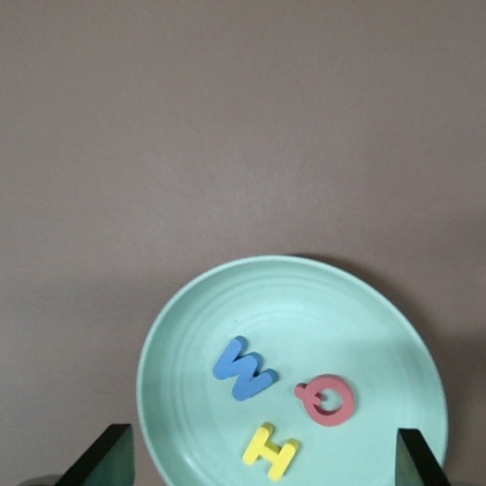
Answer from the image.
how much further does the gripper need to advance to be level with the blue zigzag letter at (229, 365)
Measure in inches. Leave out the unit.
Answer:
5.4
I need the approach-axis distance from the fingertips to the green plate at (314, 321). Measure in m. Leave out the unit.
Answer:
0.122
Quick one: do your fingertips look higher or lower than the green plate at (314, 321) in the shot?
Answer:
lower
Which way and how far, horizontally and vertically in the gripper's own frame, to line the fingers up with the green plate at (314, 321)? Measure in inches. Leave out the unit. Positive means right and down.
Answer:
(0.9, -1.0)
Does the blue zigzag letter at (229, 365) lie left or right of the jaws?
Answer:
left
